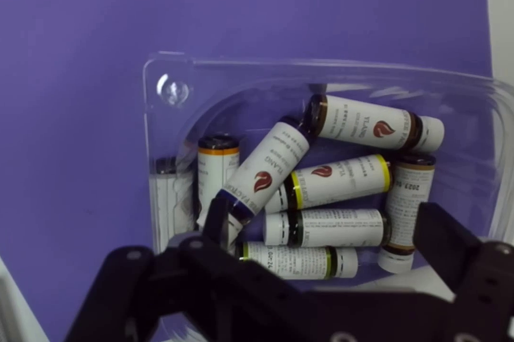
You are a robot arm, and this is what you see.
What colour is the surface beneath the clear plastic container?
Purple
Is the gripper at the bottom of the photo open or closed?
It is open.
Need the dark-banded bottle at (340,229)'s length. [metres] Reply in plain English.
I'd say 0.077 m.
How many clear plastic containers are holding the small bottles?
There is one clear plastic container.
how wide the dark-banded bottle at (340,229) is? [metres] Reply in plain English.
My estimate is 0.023 m.
